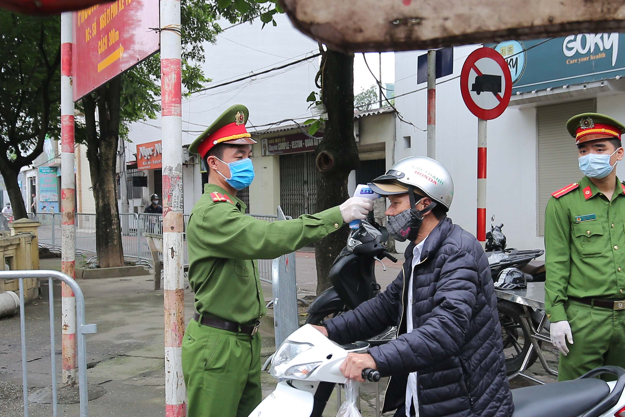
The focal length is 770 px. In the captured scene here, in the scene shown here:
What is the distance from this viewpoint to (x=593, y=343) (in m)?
4.38

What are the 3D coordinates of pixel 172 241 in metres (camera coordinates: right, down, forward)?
(-0.79, 0.19, 4.36)

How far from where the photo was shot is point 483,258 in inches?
118

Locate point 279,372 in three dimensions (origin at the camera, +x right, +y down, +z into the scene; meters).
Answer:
(-0.13, 0.65, 3.04)

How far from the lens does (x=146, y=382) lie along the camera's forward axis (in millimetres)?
7072

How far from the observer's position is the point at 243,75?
1239 inches

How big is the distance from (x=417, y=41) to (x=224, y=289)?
2.40 m

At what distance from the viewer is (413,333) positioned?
2782 mm

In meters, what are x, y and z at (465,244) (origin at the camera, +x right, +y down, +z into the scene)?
(0.59, 0.14, 2.97)

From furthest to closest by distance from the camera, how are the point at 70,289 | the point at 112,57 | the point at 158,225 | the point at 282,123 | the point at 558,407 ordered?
the point at 282,123 > the point at 158,225 > the point at 112,57 > the point at 70,289 > the point at 558,407

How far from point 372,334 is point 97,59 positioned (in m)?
3.96

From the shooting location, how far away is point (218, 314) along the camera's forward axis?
3.78 m

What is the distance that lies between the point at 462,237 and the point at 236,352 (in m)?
1.35

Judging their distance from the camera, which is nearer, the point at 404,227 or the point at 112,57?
the point at 404,227

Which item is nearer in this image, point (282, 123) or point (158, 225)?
point (158, 225)

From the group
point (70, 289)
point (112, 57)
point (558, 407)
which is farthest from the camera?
point (112, 57)

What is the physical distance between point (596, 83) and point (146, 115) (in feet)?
44.5

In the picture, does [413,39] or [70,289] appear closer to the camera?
[413,39]

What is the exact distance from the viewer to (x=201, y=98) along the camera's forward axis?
31163mm

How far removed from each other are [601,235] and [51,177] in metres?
40.5

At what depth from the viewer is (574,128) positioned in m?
4.82

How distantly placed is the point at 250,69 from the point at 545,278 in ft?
91.1

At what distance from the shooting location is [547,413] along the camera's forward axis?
9.92ft
